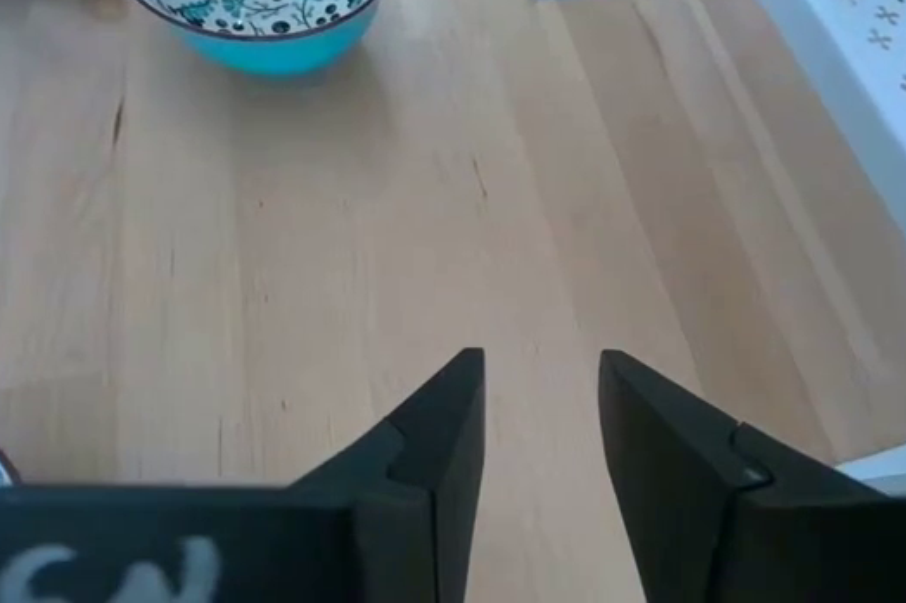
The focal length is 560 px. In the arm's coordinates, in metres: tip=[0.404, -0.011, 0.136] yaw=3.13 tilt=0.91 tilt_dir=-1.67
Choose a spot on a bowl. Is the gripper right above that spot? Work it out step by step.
Bowl: at (294, 42)
Where the gripper would land: (476, 508)
Gap right in the image ≈ -0.087 m
Gap up in the image ≈ 0.176 m
Image right, in the arm's axes = (cos(yaw), sin(yaw)) = (cos(3.13), sin(3.13)) = (-1.000, 0.012)
Image up, in the arm's axes = (-sin(yaw), cos(yaw)) = (-0.012, -1.000)
Move = gap right × image right + gap up × image up = -0.087 × (-1.000, 0.012) + 0.176 × (-0.012, -1.000) = (0.085, -0.177) m
Goal = tip + move = (0.404, -0.011) + (0.085, -0.177) = (0.489, -0.188) m
Length of the move = √(0.085² + (-0.177)²) = 0.196 m
Lined up (within 0.02 m)? 0.196 ≥ 0.02, so no
